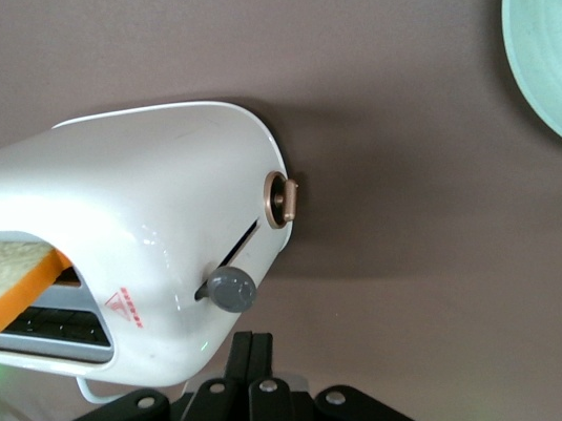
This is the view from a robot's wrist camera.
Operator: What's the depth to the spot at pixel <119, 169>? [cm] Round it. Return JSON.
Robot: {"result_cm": 19}
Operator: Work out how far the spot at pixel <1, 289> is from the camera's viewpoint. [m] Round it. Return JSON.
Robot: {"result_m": 0.19}
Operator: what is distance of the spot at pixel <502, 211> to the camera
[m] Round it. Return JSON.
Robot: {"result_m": 0.28}
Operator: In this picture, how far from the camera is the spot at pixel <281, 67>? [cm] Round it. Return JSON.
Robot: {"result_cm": 28}
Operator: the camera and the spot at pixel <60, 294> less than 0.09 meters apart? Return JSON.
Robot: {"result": false}
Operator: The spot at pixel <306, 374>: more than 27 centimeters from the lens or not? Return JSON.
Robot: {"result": true}
